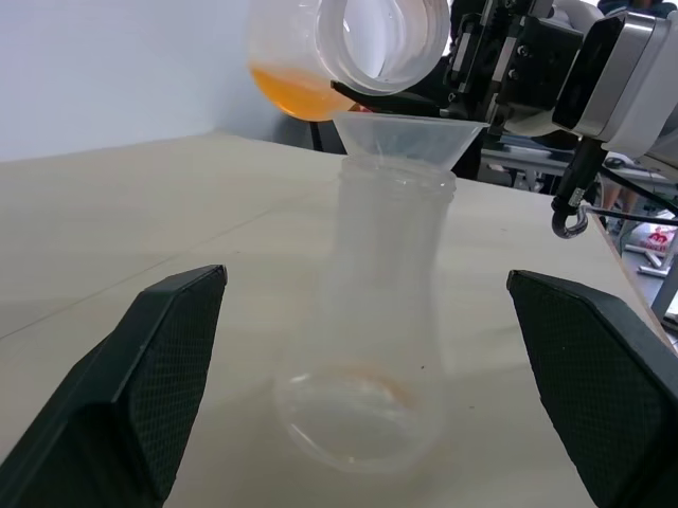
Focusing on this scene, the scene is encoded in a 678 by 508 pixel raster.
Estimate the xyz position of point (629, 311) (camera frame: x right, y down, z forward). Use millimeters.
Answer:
(50, 10, 71)

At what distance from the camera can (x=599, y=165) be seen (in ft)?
0.627

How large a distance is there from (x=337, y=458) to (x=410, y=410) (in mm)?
49

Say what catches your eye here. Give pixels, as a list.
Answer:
- clear bottle (374, 316)
- small clear funnel (410, 137)

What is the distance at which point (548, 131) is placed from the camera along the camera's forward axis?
192 millimetres

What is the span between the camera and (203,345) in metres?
0.086

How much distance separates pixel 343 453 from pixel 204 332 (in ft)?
0.418

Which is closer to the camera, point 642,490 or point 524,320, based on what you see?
point 642,490

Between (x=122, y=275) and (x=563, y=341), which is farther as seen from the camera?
(x=122, y=275)

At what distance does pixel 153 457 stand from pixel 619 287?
46.5 cm

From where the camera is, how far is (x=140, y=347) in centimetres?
6.2

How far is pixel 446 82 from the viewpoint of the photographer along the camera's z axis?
0.194 meters

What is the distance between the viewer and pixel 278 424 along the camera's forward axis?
196mm

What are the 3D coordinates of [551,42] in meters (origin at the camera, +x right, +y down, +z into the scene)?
(0.090, -0.091, 0.176)

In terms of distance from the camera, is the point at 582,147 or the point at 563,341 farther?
the point at 582,147

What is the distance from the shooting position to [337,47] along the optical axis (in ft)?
0.563

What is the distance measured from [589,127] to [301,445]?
185 mm

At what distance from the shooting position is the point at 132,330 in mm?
65
